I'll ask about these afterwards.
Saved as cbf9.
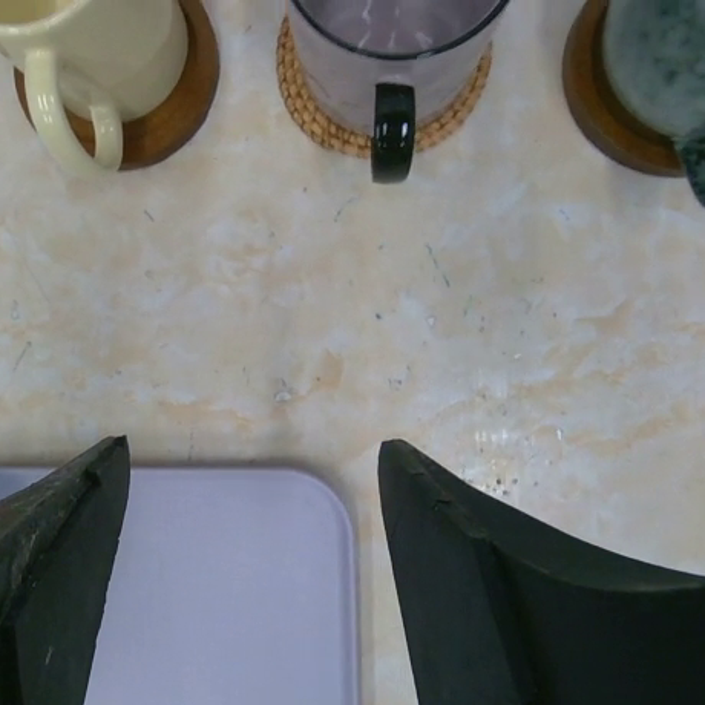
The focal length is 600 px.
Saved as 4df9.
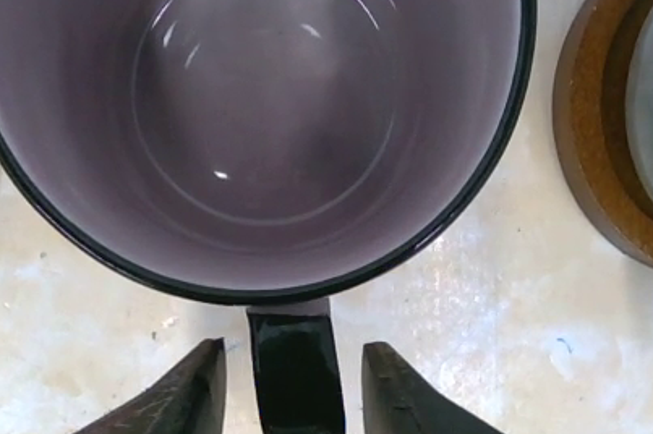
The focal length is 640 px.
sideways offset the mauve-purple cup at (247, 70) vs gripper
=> Roughly 1.4 centimeters to the left.
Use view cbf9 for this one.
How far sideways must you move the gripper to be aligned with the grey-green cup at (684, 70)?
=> My estimate is 15.9 centimeters to the right.
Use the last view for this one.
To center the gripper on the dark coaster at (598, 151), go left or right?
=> My answer: right.
